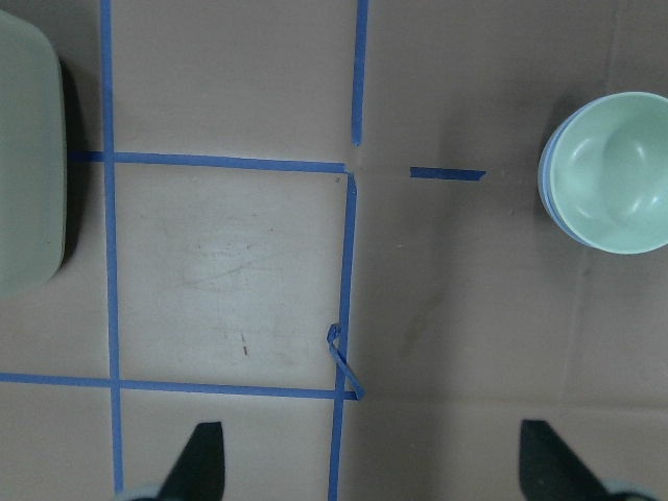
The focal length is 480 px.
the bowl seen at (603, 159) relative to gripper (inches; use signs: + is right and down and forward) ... [+9.5, -4.5, +12.3]
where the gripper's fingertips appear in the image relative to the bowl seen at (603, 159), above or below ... below
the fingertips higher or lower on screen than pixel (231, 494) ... higher
